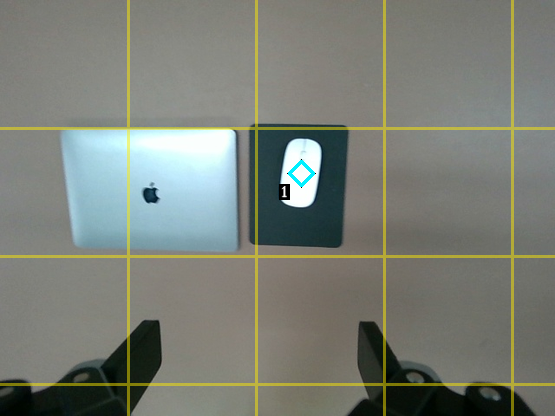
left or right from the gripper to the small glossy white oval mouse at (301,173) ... right
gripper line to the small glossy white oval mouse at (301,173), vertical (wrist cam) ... 9.1 centimeters up
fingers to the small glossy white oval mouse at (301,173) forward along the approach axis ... 39.4 centimeters
